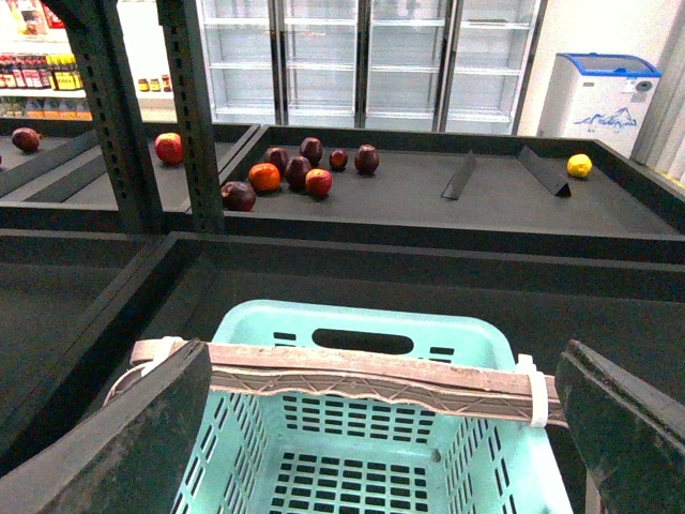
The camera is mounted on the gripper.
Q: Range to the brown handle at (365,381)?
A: 23.1 centimeters
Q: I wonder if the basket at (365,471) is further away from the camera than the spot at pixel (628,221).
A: no
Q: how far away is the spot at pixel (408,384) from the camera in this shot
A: 22.6 centimeters
